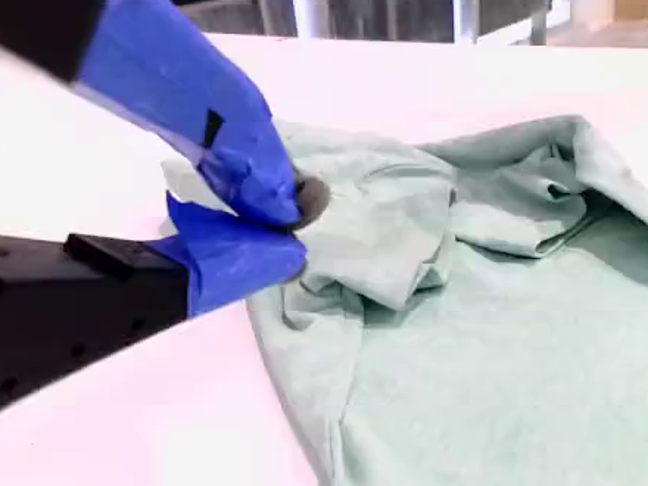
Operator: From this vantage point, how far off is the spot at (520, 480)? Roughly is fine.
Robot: 18 centimeters.
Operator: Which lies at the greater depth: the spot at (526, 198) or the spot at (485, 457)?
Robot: The spot at (526, 198).
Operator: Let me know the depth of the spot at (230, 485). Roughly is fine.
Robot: 19 centimeters.
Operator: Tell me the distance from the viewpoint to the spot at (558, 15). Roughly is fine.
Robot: 290 centimeters.
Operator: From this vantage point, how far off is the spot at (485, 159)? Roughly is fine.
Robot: 37 centimeters.
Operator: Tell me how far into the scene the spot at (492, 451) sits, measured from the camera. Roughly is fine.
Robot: 19 centimeters.
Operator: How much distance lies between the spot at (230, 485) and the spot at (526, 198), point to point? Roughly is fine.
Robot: 23 centimeters.
